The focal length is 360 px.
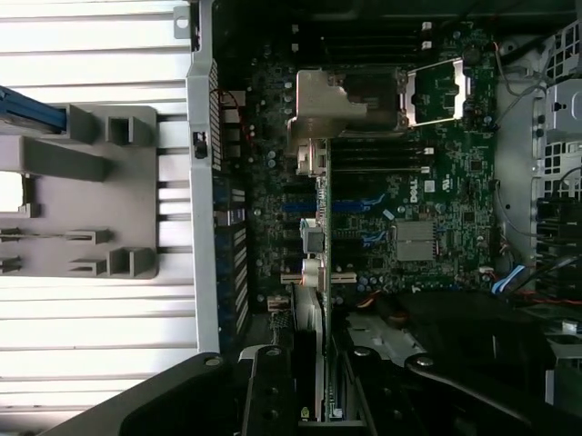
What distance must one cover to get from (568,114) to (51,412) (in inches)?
26.38

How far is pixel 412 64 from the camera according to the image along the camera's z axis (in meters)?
0.401

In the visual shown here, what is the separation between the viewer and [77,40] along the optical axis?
0.424 metres

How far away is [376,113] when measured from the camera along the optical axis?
0.404 metres

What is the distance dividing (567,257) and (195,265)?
0.315 meters

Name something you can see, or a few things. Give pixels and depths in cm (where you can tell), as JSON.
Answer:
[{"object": "CPU socket", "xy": [438, 92], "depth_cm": 40.5}, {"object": "gpu", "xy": [320, 282]}]

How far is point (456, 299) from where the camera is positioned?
368 millimetres

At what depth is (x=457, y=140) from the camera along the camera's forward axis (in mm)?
407

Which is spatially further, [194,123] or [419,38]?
[419,38]

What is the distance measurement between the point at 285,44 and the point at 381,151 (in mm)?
162

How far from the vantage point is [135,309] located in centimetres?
44.2

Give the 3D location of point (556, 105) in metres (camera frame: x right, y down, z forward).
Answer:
(0.247, -0.108, 0.327)

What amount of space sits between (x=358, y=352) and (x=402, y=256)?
320 mm

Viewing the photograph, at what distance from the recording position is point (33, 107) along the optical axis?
0.342 m

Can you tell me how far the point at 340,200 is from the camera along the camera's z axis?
0.411m

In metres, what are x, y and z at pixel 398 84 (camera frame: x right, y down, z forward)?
(0.122, -0.155, 0.400)

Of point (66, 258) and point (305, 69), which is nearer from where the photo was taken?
point (305, 69)

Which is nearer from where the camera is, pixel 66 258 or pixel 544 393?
pixel 544 393
